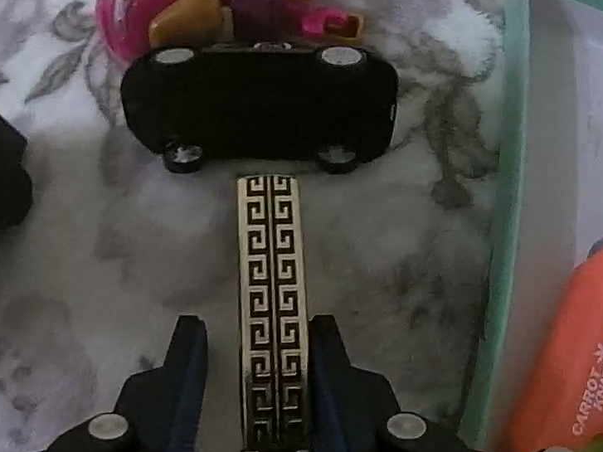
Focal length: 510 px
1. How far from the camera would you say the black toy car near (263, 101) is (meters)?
0.127m.
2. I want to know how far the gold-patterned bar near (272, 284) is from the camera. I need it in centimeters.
11.1cm.
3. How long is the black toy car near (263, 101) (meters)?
0.073m.
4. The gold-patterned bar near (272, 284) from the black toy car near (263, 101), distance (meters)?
0.046m.
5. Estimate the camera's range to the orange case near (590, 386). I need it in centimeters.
8.9cm.
